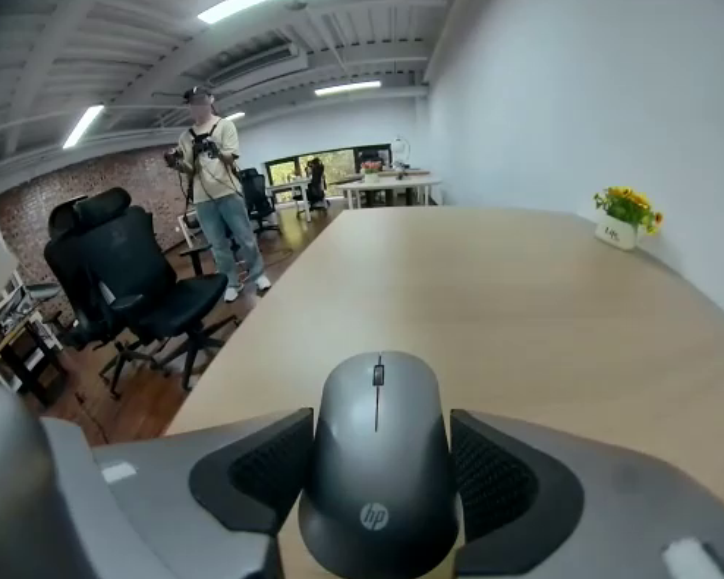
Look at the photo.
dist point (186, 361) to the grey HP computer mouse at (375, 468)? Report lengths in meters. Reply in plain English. Close to 1.54 m.
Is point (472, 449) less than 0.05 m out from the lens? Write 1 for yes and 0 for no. 0
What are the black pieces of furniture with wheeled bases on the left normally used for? They are normally used for sitting on, such as when working at a desk.
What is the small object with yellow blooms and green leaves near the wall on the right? It is a small bunch of flowers in a white pot.
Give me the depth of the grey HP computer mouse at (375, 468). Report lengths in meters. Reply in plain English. Its depth is about 0.07 m.
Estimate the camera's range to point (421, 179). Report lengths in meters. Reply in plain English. I'd estimate 1.92 m.
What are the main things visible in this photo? A computer mouse, gripper fingers, a table, potted flowers, office chairs, a person and ceiling lights.
